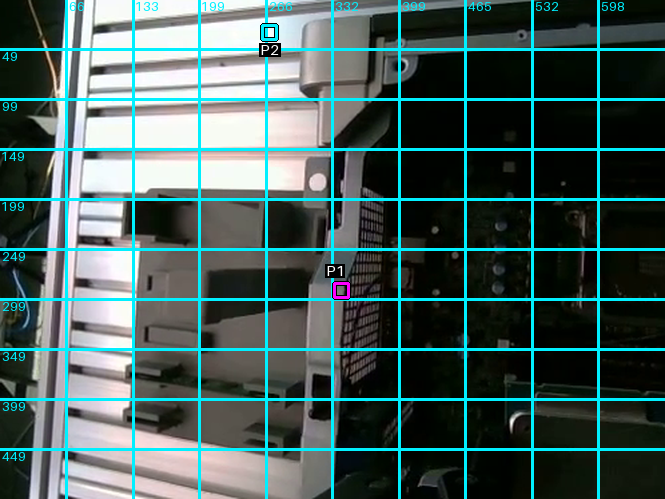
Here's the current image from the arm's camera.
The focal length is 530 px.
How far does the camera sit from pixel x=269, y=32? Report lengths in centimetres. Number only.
39.5
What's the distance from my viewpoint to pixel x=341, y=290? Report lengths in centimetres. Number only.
22.8
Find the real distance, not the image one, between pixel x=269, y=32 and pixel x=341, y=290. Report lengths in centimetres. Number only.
25.1
